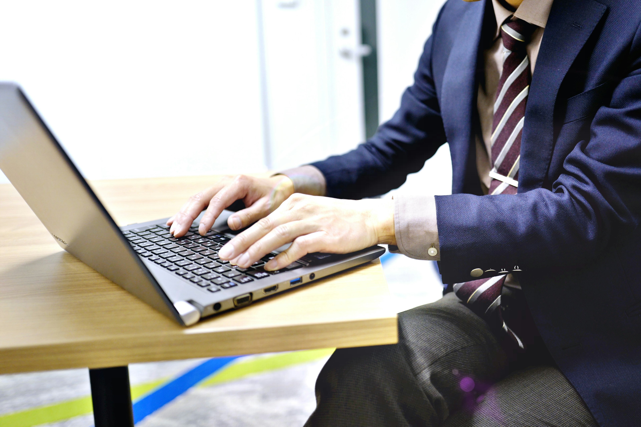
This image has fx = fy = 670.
how far away is the shirt cuff near <415, 226> from the camera in this shot
Answer in cm. 81.0
Is the laptop keyboard near <203, 256> farther from the camera than the maroon and white striped tie near <502, 159>, or is it the other way around? maroon and white striped tie
